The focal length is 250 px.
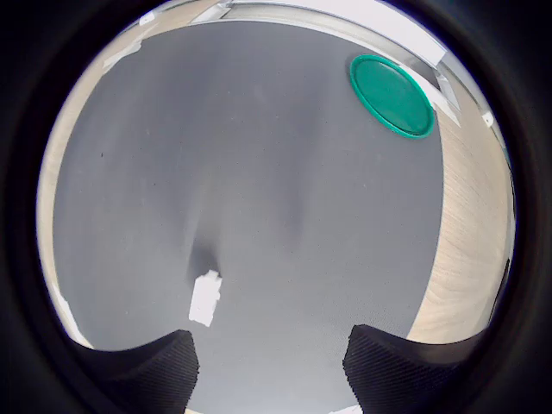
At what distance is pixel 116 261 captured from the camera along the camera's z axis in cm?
12.8

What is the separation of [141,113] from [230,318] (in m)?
0.158

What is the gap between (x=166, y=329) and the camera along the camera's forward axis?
0.420 ft

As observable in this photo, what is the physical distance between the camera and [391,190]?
14.6 centimetres

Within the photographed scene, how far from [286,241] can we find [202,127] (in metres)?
0.087

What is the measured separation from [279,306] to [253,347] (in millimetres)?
35

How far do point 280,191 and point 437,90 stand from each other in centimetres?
22.7

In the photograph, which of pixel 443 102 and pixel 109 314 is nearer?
pixel 109 314

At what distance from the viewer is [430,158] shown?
0.496 feet

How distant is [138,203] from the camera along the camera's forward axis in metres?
0.132

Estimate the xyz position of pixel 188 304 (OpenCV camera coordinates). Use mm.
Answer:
(-56, 56, 131)

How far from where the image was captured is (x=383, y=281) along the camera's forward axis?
0.141 metres

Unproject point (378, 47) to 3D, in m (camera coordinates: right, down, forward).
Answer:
(0.130, -0.218, 0.195)

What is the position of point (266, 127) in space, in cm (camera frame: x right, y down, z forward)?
(-0.7, -5.3, 14.1)

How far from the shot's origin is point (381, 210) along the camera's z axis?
0.144m

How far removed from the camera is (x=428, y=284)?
0.145 metres

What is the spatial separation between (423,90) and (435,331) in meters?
0.241

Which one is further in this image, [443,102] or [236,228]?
[443,102]

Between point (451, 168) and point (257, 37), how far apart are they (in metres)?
0.207

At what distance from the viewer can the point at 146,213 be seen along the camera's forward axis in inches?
5.20
